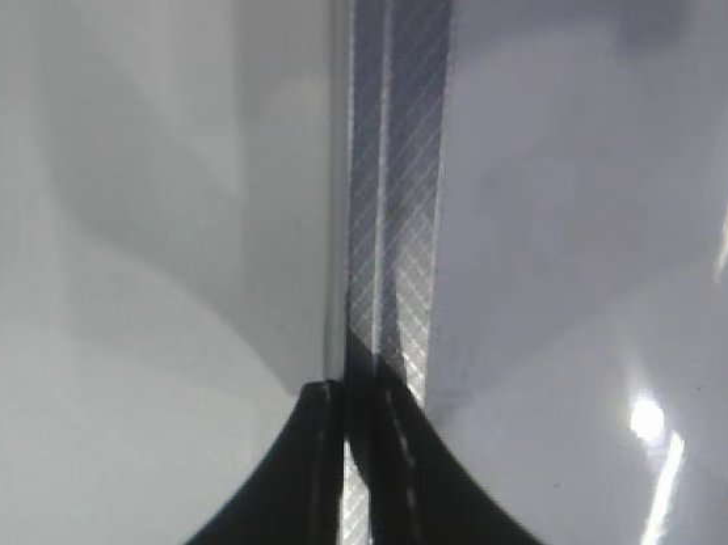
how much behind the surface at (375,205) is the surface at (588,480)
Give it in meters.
0.032
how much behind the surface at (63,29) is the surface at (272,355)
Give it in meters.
0.029
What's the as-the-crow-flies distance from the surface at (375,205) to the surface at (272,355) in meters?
0.037
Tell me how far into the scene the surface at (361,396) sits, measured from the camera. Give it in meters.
0.117
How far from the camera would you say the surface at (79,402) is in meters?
0.118
